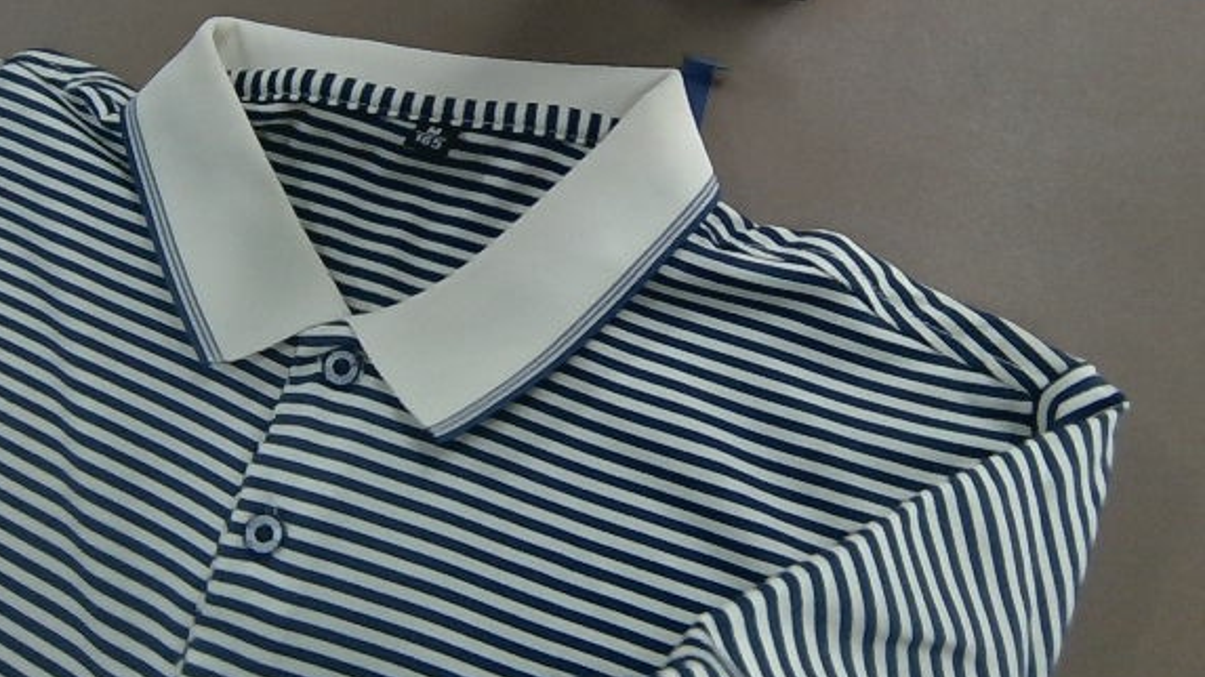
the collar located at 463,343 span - 16 cm.
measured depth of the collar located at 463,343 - 28 cm.
